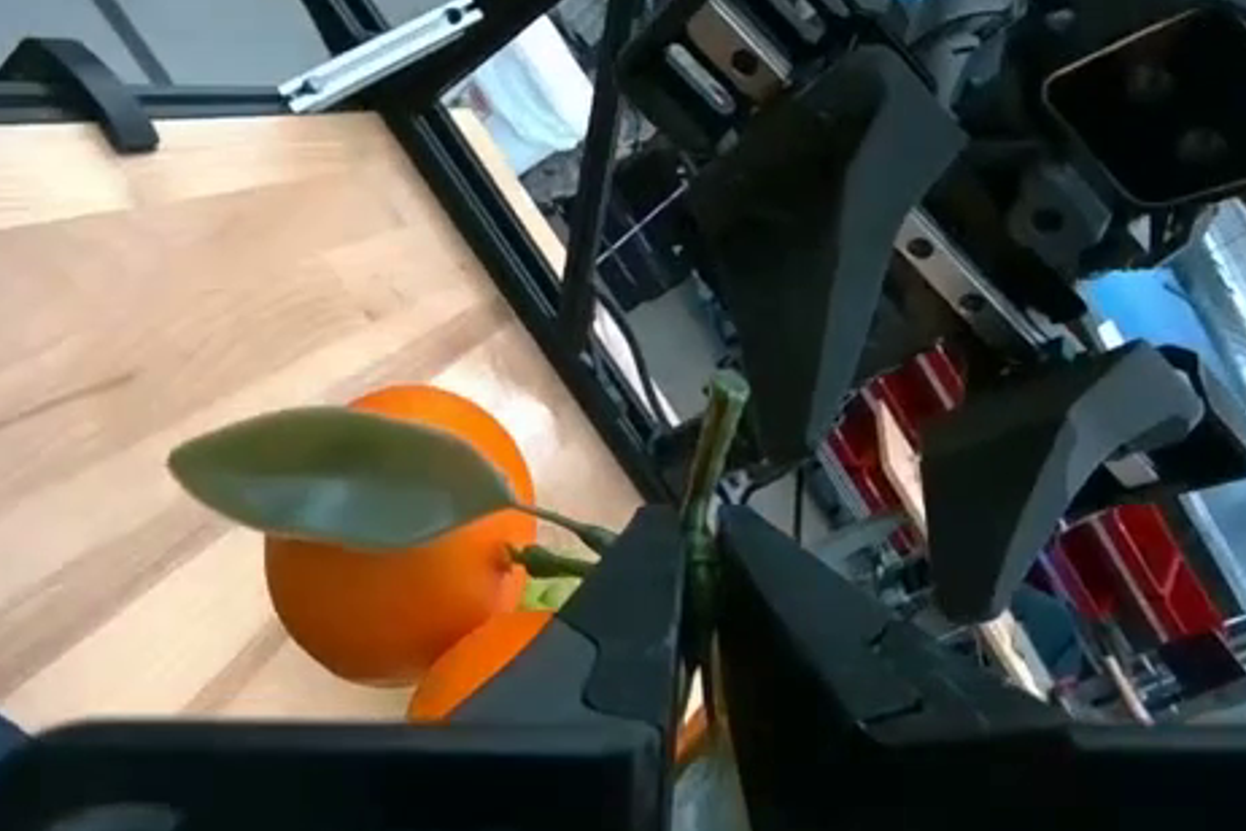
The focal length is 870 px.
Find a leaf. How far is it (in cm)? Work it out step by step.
Position in the image: (341, 476)
Endpoints: (331, 541), (353, 411)
Apparent size = √((353 - 331)² + (541 - 411)²) = 132 px
Real size ≈ 1.6 cm
Depth = focal length × real size / apparent size = 870 × 1.6 / 132 = 10.5 cm
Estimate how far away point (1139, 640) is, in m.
4.273
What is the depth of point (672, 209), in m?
3.562
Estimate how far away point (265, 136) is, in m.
0.499
